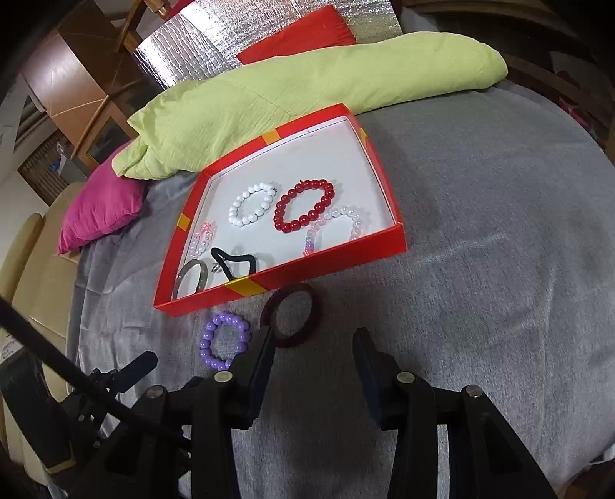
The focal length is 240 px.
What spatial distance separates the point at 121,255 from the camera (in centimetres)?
48.5

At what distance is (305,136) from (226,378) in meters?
0.34

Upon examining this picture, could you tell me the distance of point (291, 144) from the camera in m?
0.32

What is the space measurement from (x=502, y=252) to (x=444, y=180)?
0.09m

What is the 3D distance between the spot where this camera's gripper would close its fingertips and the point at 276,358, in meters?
0.05

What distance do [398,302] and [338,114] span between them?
0.984 ft

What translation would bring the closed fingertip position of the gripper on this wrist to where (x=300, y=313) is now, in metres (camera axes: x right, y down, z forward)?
(-0.009, -0.004, 0.047)

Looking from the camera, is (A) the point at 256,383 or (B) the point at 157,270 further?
(B) the point at 157,270

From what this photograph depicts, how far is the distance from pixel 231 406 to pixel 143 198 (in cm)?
65.7

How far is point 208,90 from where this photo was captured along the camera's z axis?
315 millimetres

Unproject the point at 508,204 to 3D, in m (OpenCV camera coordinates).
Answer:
(0.168, -0.057, 0.144)

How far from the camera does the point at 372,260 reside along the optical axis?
17.1 cm

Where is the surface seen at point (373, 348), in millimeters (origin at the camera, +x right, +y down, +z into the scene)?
(27, 34, 97)

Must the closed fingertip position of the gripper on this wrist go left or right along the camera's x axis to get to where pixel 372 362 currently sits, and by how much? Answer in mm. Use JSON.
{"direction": "right", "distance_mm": 23}

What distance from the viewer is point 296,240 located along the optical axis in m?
0.21

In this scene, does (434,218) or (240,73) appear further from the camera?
(240,73)

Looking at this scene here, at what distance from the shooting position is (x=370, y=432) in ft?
0.38

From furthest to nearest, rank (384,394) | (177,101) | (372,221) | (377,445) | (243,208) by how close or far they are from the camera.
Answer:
(177,101), (243,208), (372,221), (377,445), (384,394)

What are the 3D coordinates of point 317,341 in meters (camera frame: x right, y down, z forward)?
(0.004, 0.049, 0.159)

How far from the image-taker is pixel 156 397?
0.06m

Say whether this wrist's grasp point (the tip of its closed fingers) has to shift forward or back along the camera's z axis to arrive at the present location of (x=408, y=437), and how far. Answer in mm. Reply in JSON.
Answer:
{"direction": "back", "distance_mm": 79}

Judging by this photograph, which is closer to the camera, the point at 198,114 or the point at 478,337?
the point at 478,337

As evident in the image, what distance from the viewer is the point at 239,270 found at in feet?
0.74

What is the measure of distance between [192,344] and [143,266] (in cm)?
25.5

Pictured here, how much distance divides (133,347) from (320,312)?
28.6cm

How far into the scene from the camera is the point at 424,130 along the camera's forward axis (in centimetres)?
23.3

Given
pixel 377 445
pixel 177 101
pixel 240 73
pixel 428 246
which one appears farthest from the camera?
pixel 177 101
